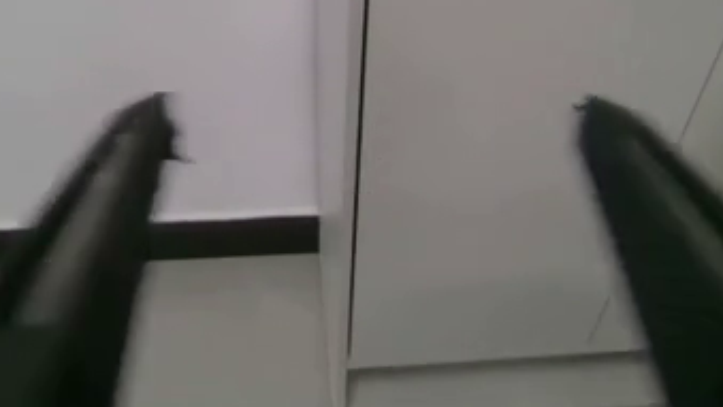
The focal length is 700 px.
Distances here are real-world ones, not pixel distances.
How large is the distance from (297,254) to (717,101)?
532mm

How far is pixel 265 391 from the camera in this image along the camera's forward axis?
77.0 cm

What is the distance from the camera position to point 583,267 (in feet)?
1.93

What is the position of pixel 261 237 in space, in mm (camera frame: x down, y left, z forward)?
(40, 125, 854)

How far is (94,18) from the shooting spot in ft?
2.06

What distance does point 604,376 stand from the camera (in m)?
0.80

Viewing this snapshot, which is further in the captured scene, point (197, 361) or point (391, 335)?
point (197, 361)

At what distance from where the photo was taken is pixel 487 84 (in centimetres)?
42.9

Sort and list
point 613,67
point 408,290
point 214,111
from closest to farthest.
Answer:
point 613,67 → point 408,290 → point 214,111

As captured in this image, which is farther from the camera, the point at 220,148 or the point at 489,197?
the point at 220,148

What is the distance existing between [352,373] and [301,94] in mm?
304

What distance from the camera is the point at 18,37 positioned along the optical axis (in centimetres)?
63.1

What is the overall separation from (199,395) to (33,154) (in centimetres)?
31.5

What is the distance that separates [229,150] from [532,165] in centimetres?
37.8

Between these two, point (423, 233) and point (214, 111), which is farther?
point (214, 111)

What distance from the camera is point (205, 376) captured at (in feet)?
2.54

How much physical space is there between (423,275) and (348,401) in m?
0.25

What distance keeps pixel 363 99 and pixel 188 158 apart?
15.31 inches

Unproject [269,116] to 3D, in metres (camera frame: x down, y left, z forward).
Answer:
(-0.094, 0.100, 0.734)

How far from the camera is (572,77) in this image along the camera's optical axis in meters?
0.44

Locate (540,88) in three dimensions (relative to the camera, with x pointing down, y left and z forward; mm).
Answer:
(-73, -110, 438)

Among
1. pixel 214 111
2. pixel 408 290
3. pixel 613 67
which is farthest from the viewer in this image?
pixel 214 111

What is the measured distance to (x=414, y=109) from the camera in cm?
43.3
